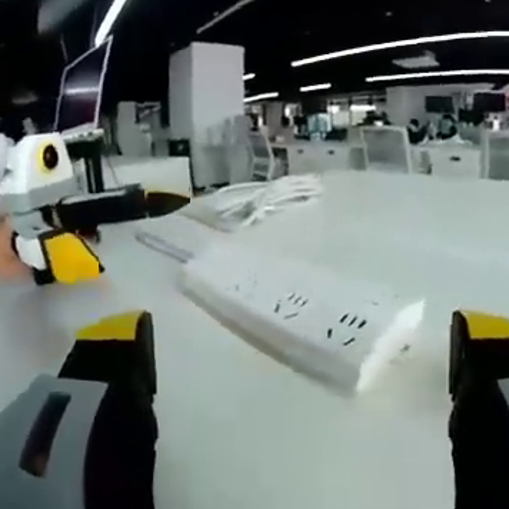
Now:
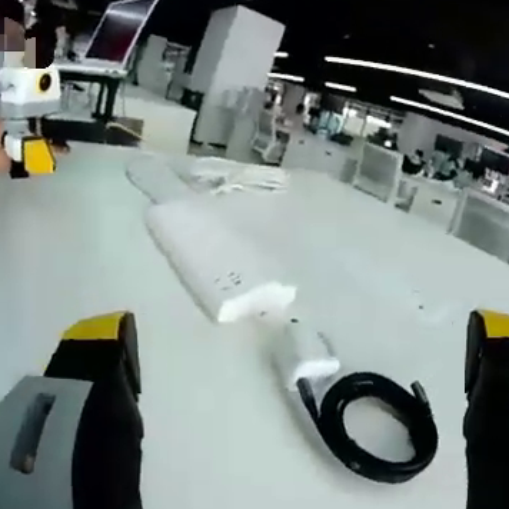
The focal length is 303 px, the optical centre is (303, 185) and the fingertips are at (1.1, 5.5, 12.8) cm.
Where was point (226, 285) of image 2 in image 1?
[349, 335]
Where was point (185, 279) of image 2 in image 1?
[279, 349]
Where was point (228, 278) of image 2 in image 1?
[342, 324]
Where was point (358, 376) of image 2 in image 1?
out of view
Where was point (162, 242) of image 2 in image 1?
[218, 308]
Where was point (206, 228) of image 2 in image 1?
[261, 268]
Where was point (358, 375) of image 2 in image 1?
out of view
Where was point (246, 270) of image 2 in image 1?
[362, 301]
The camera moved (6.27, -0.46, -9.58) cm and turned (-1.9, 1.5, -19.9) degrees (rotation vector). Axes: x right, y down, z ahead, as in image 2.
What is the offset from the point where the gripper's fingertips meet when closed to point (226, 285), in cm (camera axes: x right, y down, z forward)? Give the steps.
Match in image 1: (349, 335)
Lens distortion: too large to triangulate
Estimated depth ≈ 26.2 cm
Right of the camera ≈ -7.1 cm
Down from the camera ≈ 9.2 cm
Offset = (right, down, depth) − fingertips = (-7.1, 9.2, 26.2) − (1.1, 5.5, 12.8) = (-8.2, 3.7, 13.4) cm
Between the fingers? no
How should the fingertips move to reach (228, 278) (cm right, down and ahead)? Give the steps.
Match in image 1: (342, 324)
Lens distortion: too large to triangulate
Estimated depth ≈ 27.2 cm
Right of the camera ≈ -7.2 cm
Down from the camera ≈ 8.8 cm
Offset = (right, down, depth) − fingertips = (-7.2, 8.8, 27.2) − (1.1, 5.5, 12.8) = (-8.3, 3.3, 14.4) cm
Between the fingers? no
